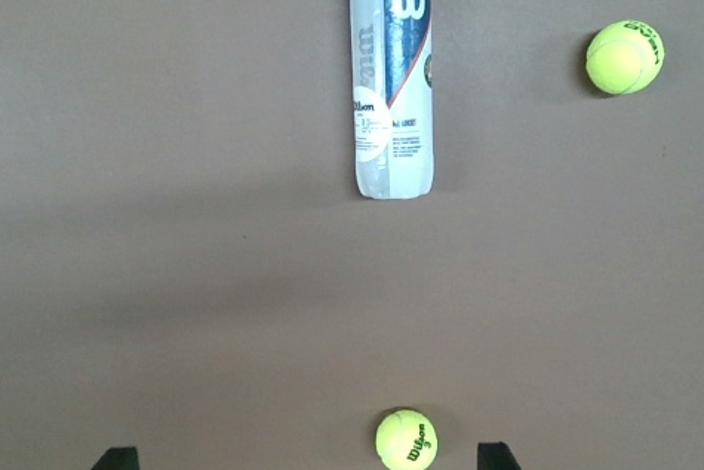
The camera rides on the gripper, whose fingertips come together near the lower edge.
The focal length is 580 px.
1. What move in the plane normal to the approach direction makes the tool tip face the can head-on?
0.054 m right and 0.196 m up.
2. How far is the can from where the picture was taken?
0.501 m.
